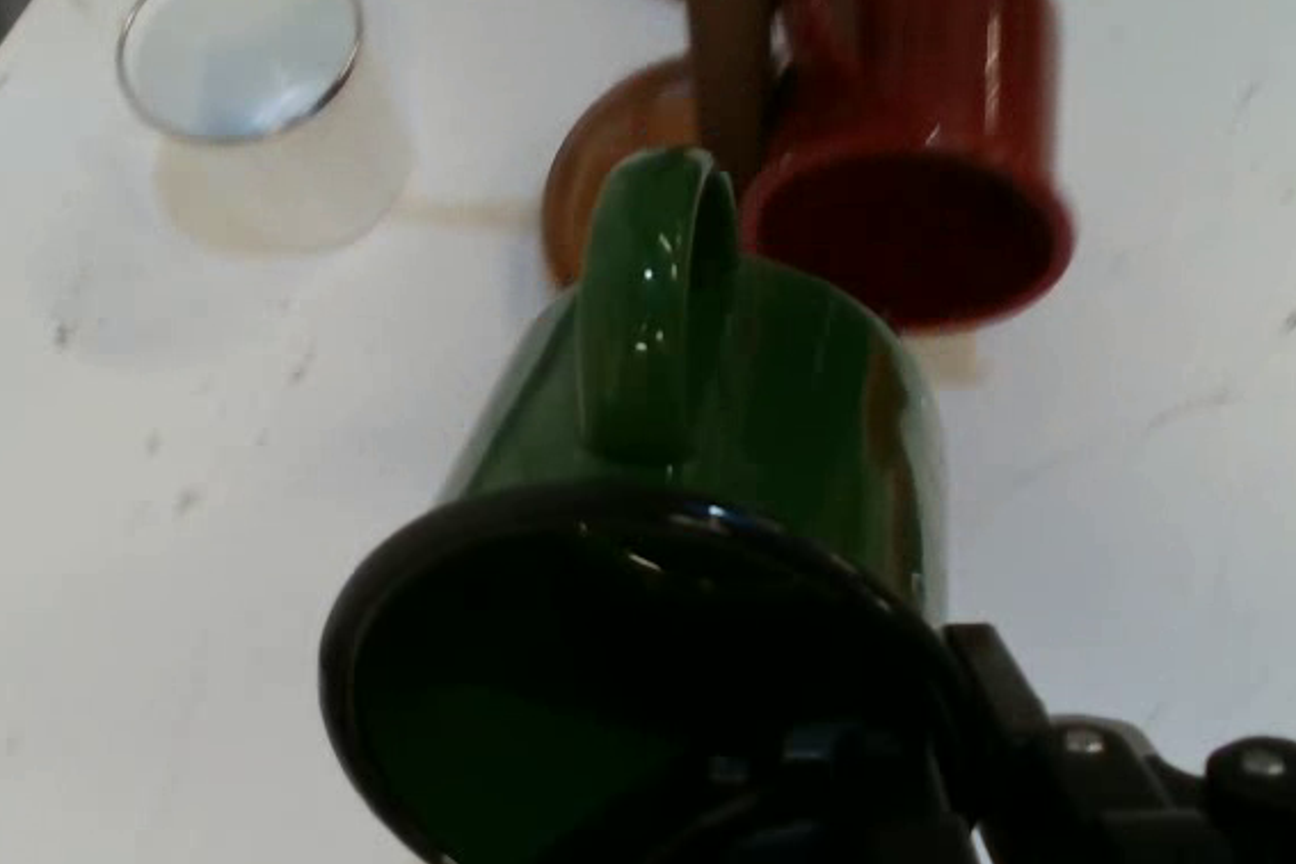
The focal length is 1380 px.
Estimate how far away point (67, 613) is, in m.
0.492
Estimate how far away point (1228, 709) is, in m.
0.441
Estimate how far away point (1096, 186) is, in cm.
51.7
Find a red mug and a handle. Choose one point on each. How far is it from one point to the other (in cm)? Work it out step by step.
Red mug: pixel (904, 188), depth ~ 45.2 cm
Handle: pixel (620, 339), depth ~ 14.7 cm
Gap in the image plane ~ 10.9 cm
Depth gap = 45.2 - 14.7 = 30.5 cm
Distance = sqrt(gap in the image plane**2 + depth gap**2) = sqrt(10.9**2 + 30.5**2) = 32.4 cm
